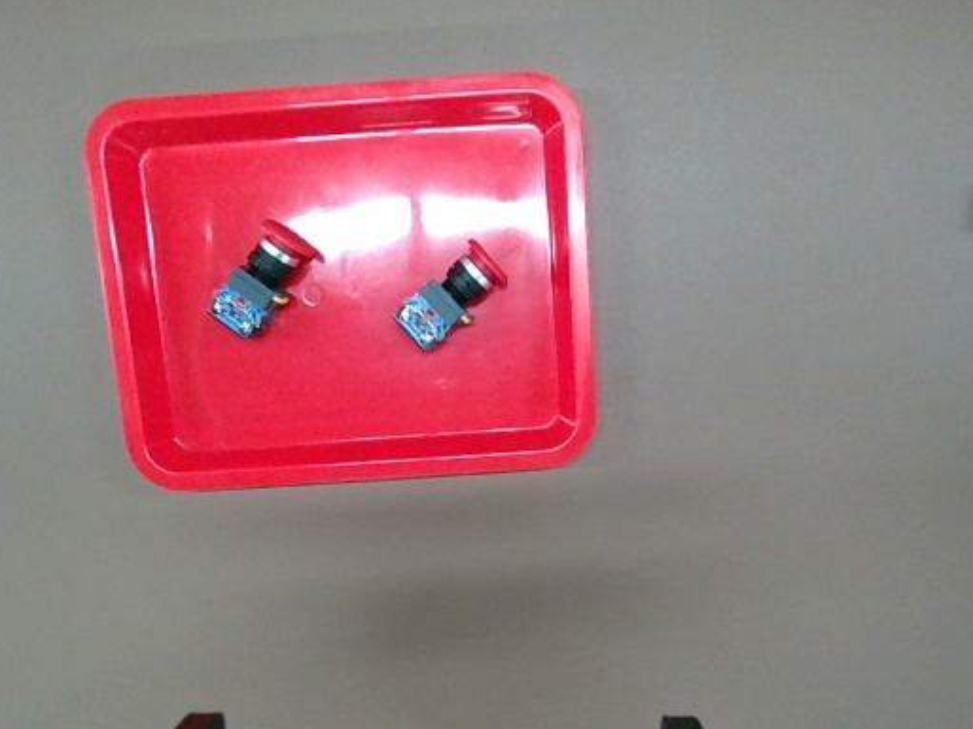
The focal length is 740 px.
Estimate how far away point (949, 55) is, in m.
0.500
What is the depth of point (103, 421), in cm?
53.9
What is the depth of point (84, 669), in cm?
57.2
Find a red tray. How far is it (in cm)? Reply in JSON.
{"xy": [387, 171], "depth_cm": 51.1}
